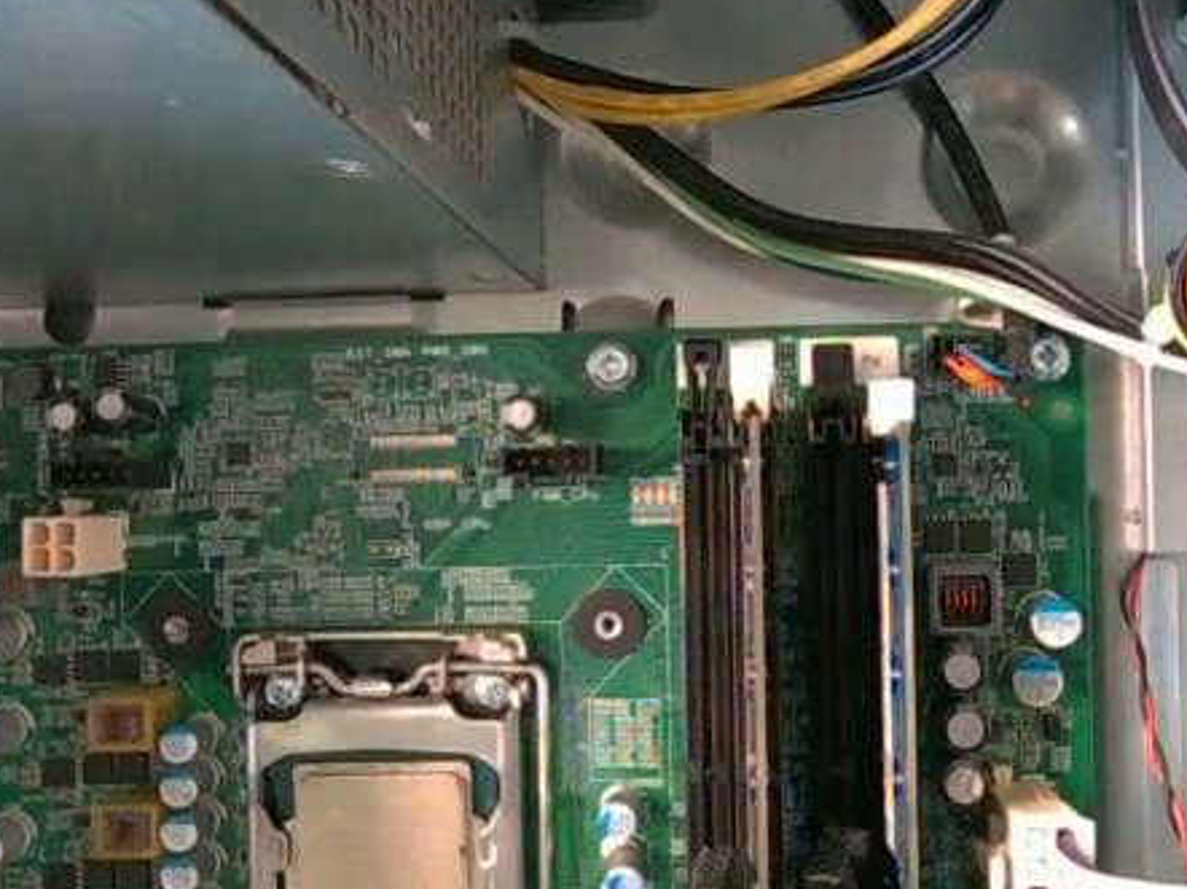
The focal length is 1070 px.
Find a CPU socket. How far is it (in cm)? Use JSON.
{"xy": [377, 852], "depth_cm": 17.6}
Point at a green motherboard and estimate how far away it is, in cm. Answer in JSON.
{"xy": [388, 519], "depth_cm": 18.2}
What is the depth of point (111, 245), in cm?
15.0
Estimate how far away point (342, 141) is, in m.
0.106
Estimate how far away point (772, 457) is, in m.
0.170
